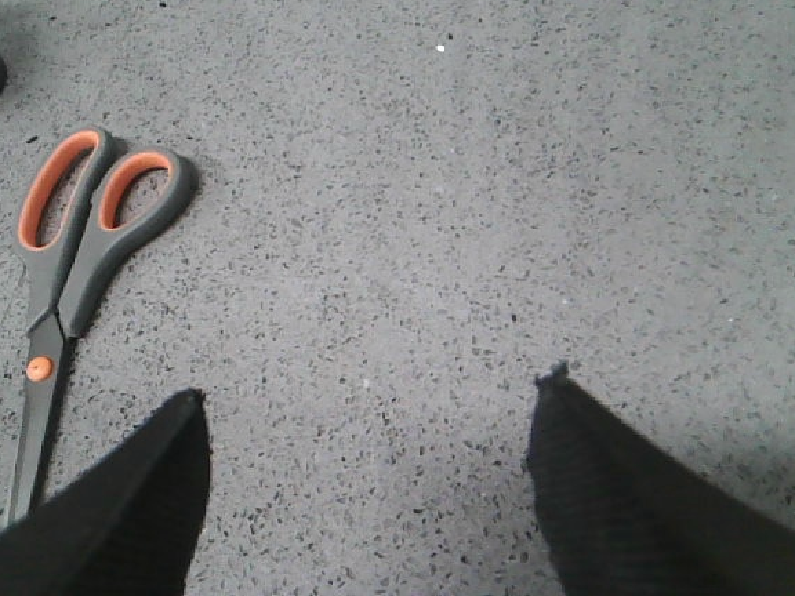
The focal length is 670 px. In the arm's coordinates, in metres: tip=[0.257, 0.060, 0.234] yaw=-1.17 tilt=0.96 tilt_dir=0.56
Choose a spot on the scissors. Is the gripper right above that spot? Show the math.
Scissors: pixel (71, 294)
Where the gripper would land: (462, 551)
Offset right in the image ≈ -0.151 m
Offset up in the image ≈ 0.105 m
Image right, in the arm's axes = (cos(yaw), sin(yaw)) = (cos(-1.17), sin(-1.17)) = (0.390, -0.921)
Image up, in the arm's axes = (-sin(yaw), cos(yaw)) = (0.921, 0.390)
Move = offset right × image right + offset up × image up = -0.151 × (0.390, -0.921) + 0.105 × (0.921, 0.390) = (0.038, 0.180) m
Target = tip + move = (0.257, 0.060) + (0.038, 0.180) = (0.295, 0.240) m
Distance to move = √(0.038² + 0.180²) = 0.184 m
Lined up (within 0.02 m)? 0.184 ≥ 0.02, so no
